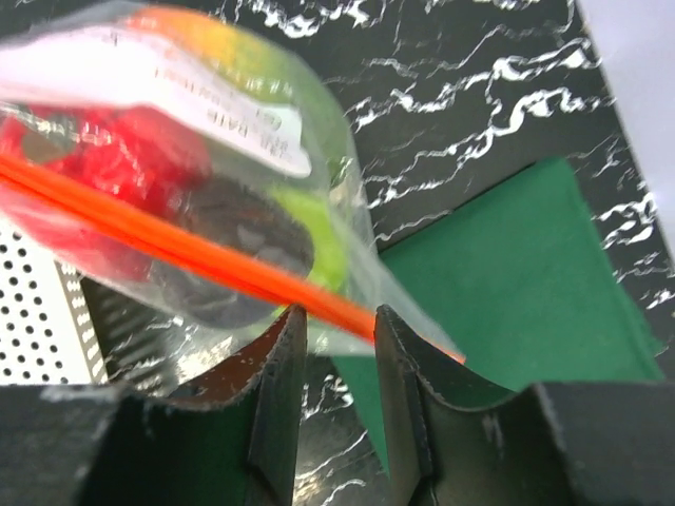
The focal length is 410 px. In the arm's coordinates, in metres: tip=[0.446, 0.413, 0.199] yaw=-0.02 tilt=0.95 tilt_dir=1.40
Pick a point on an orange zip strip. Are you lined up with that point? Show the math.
Orange zip strip: at (118, 220)
Going straight down, the gripper lands at: (336, 311)
Error right in the picture ≈ -0.070 m
Error up in the picture ≈ 0.030 m
Picture right, in the arm's axes = (cos(yaw), sin(yaw)) = (cos(-0.02), sin(-0.02)) = (1.000, -0.020)
Picture up, in the arm's axes = (-sin(yaw), cos(yaw)) = (0.020, 1.000)
Move = error right · picture right + error up · picture up = -0.070 · (1.000, -0.020) + 0.030 · (0.020, 1.000) = (-0.069, 0.031) m
Target = tip + move = (0.446, 0.413) + (-0.069, 0.031) = (0.377, 0.444) m
Distance to move = √((-0.069)² + 0.031²) = 0.076 m
Lined up (within 0.02 m)? 0.076 ≥ 0.02, so no
